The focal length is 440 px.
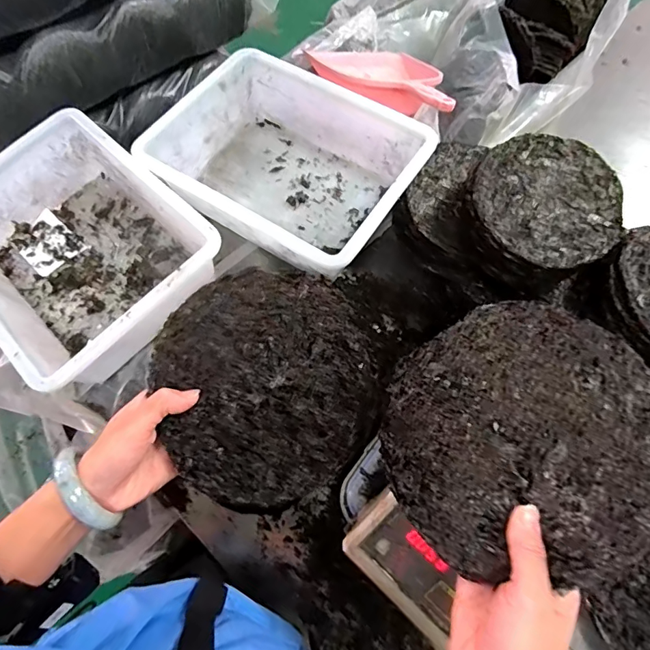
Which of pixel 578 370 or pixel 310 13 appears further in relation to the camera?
pixel 310 13

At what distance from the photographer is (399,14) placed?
1022 mm

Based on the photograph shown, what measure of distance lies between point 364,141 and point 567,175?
12.06 inches

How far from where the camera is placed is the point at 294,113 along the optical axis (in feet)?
2.45

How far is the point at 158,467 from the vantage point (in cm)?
37.4

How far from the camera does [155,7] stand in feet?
3.44

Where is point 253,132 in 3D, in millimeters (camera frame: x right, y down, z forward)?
(-129, -345, 783)

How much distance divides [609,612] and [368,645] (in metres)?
0.37

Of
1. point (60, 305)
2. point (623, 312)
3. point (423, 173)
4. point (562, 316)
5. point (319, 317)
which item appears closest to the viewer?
point (562, 316)

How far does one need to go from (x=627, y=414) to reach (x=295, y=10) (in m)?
2.44

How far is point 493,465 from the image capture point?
336mm

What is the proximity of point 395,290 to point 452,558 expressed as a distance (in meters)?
0.59

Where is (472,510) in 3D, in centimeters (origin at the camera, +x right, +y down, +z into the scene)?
(10.9, 13.7, 33.2)

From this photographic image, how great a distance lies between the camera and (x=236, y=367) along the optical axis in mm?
387

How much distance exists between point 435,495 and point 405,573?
0.723 ft

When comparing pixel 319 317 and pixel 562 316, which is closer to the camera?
pixel 562 316

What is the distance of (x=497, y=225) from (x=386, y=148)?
21.9cm

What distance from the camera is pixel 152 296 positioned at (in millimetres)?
535

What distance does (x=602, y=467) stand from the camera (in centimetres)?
30.1

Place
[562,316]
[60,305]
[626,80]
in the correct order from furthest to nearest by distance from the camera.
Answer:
1. [626,80]
2. [60,305]
3. [562,316]

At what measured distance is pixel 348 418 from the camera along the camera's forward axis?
1.393 feet

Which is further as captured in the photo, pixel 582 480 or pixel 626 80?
pixel 626 80

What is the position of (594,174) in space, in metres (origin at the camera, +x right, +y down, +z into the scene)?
(0.384, -0.215, 0.633)
